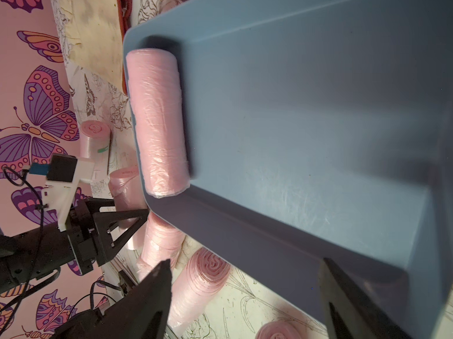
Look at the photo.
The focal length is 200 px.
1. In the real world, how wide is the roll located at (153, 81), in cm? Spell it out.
Five centimetres
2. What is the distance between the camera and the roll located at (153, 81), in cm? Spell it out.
Nineteen centimetres
